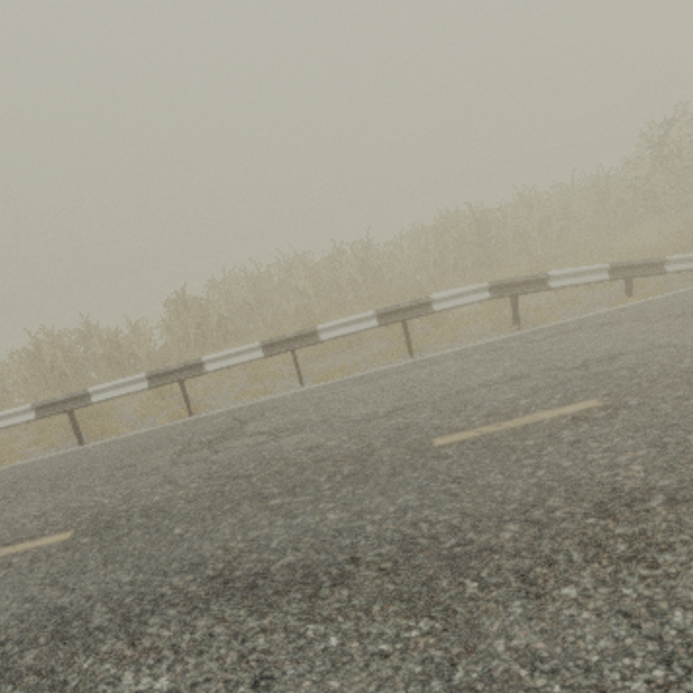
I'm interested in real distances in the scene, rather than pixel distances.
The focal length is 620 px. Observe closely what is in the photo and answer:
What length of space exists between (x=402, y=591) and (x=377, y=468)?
6.47 ft

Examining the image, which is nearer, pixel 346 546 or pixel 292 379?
pixel 346 546

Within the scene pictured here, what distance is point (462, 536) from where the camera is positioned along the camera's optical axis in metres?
5.06

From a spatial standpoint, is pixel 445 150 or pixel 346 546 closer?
pixel 346 546

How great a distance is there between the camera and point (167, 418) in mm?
10401

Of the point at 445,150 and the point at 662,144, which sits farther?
the point at 445,150

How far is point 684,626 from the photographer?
3.87m

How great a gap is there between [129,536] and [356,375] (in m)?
4.96

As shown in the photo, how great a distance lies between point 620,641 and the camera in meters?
3.84

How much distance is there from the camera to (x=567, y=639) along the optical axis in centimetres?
391

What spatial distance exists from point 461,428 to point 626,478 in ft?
6.33

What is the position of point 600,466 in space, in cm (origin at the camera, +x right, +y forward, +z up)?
(213, 564, -104)

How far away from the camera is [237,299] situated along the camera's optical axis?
16871mm

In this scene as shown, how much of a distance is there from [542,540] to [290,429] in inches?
159

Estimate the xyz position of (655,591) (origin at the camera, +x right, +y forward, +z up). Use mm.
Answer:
(1894, 4160, -1542)

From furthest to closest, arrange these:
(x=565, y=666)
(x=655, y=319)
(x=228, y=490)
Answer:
1. (x=655, y=319)
2. (x=228, y=490)
3. (x=565, y=666)

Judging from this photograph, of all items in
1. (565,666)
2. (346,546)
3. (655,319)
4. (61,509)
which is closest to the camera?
(565,666)

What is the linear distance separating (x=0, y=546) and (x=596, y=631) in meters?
6.07

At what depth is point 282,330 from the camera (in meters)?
13.5

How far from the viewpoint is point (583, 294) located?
12.5m

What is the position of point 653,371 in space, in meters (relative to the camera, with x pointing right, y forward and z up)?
(3.32, 7.37, -0.29)

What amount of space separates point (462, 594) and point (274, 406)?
5.51m
